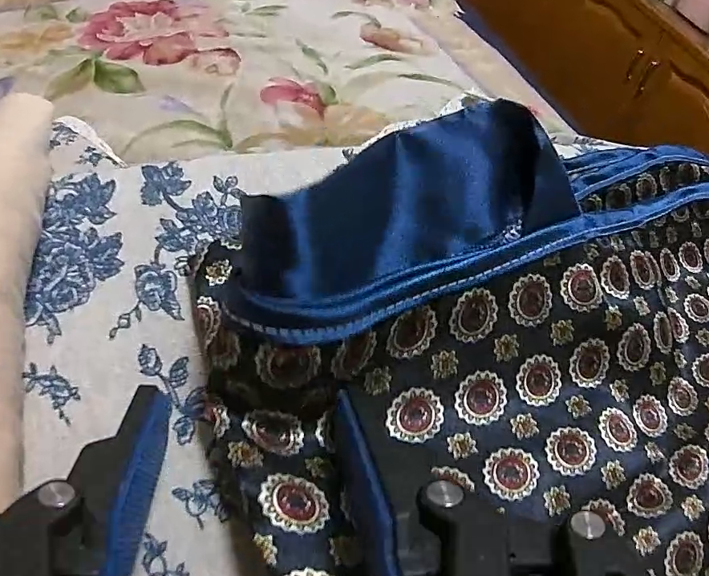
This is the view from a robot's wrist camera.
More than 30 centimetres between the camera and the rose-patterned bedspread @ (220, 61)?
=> Yes
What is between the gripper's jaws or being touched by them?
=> Dark patterned satin fabric
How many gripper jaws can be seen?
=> Two
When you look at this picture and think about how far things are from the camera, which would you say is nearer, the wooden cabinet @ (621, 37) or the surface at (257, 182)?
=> surface at (257, 182)
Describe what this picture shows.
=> A gripper with two black and blue jaws reaches toward a folded navy satin item with a medallion pattern, lying on floral bedding with wooden furniture behind.
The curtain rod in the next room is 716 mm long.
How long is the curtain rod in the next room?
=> The curtain rod in the next room is 716 mm long.
